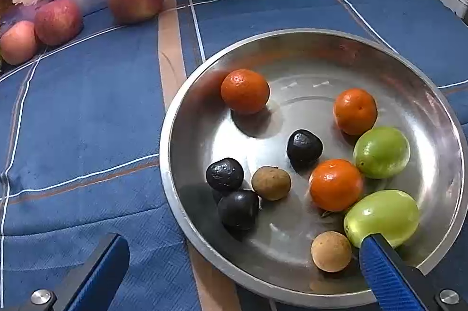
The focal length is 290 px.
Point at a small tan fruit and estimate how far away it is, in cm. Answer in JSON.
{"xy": [271, 183], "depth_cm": 19.4}
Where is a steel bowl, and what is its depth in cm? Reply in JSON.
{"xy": [308, 66], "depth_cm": 26.1}
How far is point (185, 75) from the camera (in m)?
0.271
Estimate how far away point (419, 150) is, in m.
0.210
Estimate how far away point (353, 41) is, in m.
0.242
